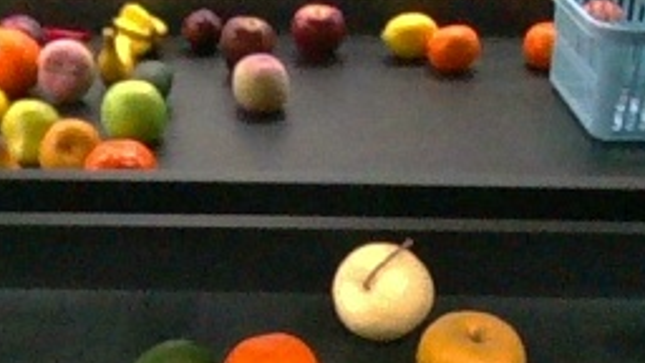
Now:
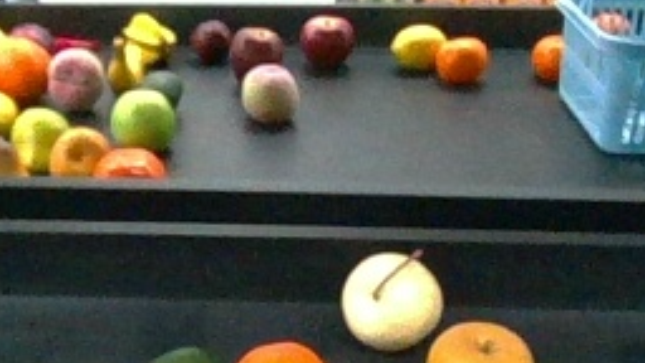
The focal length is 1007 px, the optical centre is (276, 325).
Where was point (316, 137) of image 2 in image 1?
[307, 126]
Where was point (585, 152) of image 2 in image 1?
[577, 140]
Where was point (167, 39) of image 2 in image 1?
[157, 28]
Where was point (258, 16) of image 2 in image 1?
[249, 5]
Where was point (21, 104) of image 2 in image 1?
[11, 96]
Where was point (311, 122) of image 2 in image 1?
[301, 111]
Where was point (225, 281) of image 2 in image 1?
[216, 272]
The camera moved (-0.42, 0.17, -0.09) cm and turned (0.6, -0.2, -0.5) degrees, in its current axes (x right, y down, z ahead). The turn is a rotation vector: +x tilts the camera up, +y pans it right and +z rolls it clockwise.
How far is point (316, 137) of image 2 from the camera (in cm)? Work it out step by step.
In image 1: (307, 126)
Lens distortion: small
With the camera's turn undone = (307, 126) rotated by (-0.6, 0.2, 0.5) degrees = (312, 137)
Disparity in x = 312 - 316 = -4 px, too small to triangulate
Depth by eye ≈ 139.5 cm
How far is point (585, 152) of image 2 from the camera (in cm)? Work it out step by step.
In image 1: (577, 140)
Lens distortion: small
With the camera's turn undone = (577, 140) rotated by (-0.6, 0.2, 0.5) degrees = (582, 153)
Disparity in x = 582 - 585 = -3 px, too small to triangulate
Depth by eye ≈ 136.8 cm
